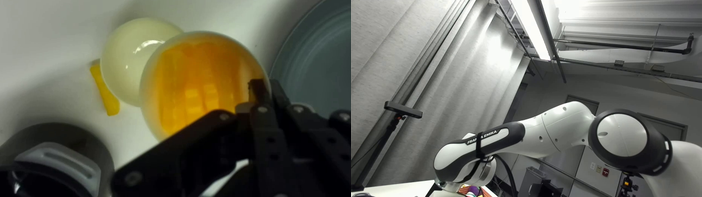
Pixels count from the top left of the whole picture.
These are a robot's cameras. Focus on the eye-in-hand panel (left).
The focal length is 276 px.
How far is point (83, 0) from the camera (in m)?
0.249
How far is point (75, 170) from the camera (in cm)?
20.5
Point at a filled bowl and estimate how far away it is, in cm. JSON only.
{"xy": [250, 64], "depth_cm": 17.0}
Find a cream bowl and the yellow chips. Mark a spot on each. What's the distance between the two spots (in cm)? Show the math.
Cream bowl: at (122, 58), depth ≈ 24.7 cm
Yellow chips: at (200, 85), depth ≈ 17.1 cm
Offset across the image ≈ 7.5 cm
Depth offset = 24.7 − 17.1 = 7.6 cm
Straight-line distance = √(offset across the image² + depth offset²) = √(7.5² + 7.6²) = 10.7 cm
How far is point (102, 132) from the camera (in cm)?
28.5
